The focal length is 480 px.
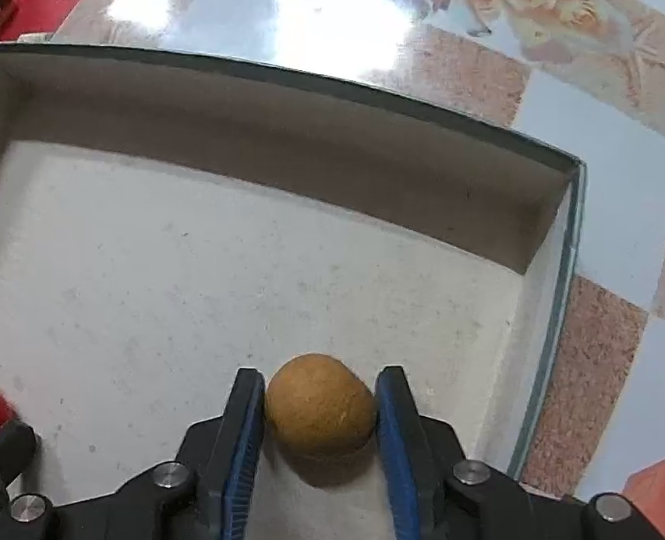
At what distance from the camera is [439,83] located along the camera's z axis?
0.148 m

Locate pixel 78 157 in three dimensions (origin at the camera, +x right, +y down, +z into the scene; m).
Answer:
(-0.092, -0.040, 0.153)

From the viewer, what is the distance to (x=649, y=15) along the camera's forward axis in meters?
0.146

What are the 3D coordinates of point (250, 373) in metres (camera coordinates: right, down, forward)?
(-0.021, 0.026, 0.118)

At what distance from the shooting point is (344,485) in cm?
12.4

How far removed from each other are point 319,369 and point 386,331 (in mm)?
29

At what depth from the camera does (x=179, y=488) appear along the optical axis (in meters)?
0.073

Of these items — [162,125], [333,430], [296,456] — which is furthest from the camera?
[162,125]

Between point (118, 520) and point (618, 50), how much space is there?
205mm

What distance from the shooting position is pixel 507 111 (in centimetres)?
14.4

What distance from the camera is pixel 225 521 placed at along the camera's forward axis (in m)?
0.070

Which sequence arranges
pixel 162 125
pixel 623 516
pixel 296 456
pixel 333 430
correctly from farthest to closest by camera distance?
1. pixel 162 125
2. pixel 296 456
3. pixel 333 430
4. pixel 623 516

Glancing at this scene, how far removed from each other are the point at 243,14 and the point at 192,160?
0.064 m

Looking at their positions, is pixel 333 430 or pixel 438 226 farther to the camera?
pixel 438 226

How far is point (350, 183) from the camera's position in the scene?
0.462 feet

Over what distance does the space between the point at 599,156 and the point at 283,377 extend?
0.398 feet

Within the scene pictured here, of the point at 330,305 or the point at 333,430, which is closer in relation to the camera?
the point at 333,430

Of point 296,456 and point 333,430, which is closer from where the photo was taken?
point 333,430

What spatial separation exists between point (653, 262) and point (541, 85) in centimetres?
7.0

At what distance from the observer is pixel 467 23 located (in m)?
0.152

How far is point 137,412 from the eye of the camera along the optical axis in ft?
0.432

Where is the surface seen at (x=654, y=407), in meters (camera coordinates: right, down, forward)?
(0.101, 0.043, 0.121)

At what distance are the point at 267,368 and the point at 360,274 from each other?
3.7cm
